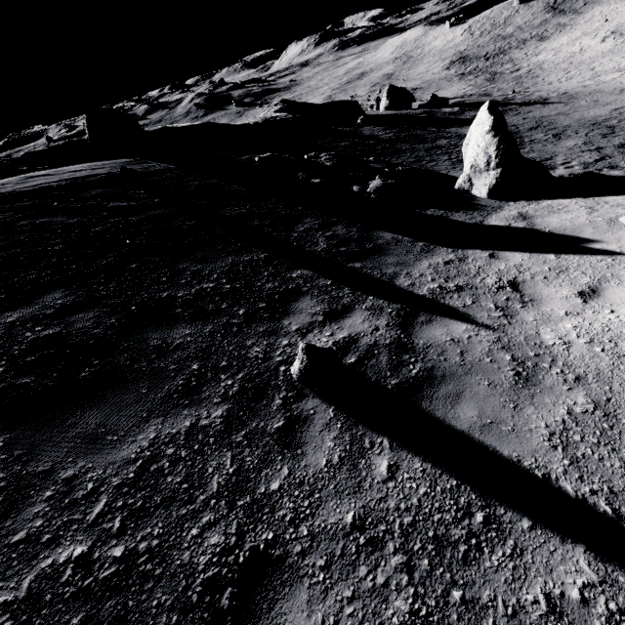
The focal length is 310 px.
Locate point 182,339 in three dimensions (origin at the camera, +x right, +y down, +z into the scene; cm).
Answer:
(-193, 40, 462)

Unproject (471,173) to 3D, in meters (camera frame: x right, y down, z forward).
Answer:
(5.51, -4.83, 10.85)

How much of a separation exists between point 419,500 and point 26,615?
308cm

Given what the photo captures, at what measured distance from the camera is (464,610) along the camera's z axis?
7.27 ft

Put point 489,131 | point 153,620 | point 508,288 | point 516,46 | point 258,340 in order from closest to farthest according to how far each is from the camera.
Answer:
point 153,620, point 258,340, point 508,288, point 489,131, point 516,46

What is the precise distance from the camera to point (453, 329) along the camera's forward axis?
4781 mm

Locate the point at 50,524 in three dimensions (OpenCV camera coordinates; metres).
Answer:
(-2.24, 1.81, 2.66)

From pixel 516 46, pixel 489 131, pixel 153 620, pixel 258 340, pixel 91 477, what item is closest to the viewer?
pixel 153 620

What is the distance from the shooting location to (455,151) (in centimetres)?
1675

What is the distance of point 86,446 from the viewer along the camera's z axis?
10.6 ft

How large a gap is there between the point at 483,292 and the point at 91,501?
6.21 metres

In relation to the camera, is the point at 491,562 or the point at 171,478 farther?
the point at 171,478

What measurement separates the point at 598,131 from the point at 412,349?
77.5ft

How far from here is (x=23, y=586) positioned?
7.66ft

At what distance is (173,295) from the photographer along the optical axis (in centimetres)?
553

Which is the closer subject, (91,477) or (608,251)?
(91,477)

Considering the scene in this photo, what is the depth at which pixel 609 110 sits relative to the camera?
2223 centimetres

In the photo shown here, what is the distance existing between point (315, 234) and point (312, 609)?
7131 mm

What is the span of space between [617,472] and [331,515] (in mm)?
2718

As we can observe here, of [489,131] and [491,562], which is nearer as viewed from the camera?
[491,562]

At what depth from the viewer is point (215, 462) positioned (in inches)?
124

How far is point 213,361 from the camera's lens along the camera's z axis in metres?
4.30

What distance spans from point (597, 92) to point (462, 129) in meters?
17.8
